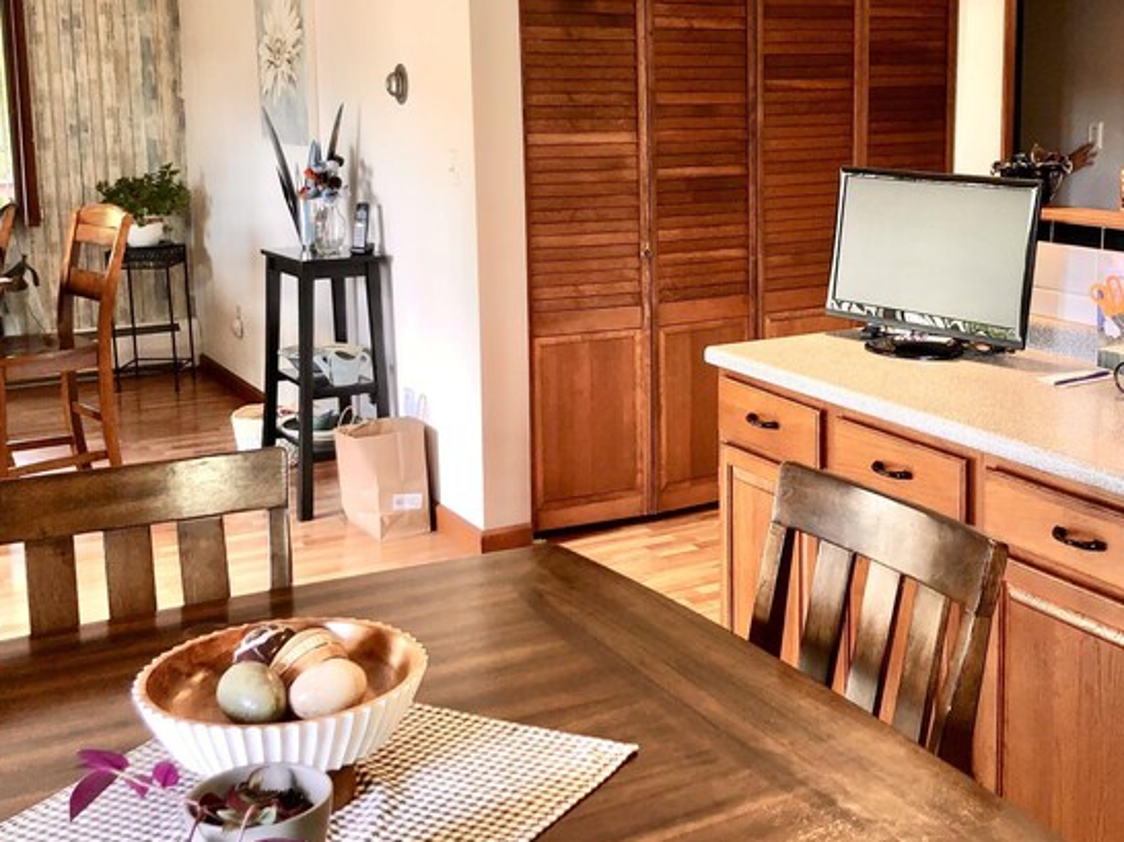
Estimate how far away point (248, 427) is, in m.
5.13
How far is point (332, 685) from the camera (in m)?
1.23
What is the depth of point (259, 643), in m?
1.32
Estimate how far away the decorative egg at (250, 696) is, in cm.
121.9
